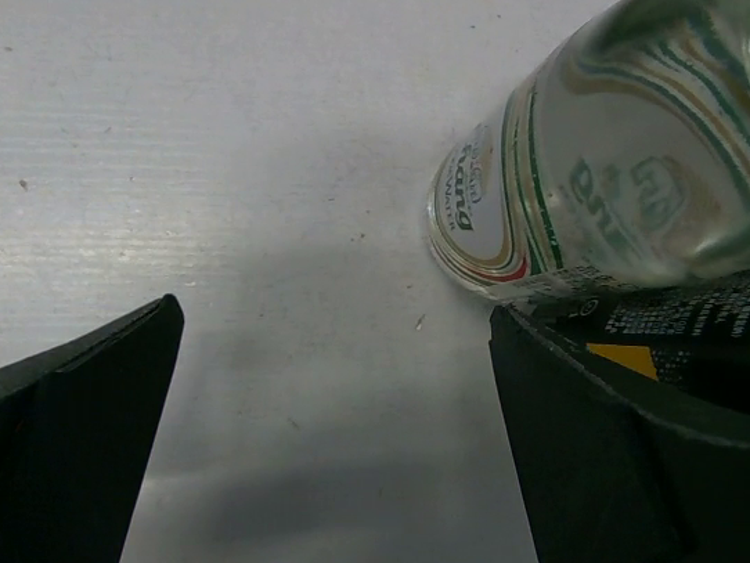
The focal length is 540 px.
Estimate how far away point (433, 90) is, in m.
0.221
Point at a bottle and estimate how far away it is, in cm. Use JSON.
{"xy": [641, 162], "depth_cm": 9.9}
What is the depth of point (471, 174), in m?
0.152
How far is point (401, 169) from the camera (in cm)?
21.3
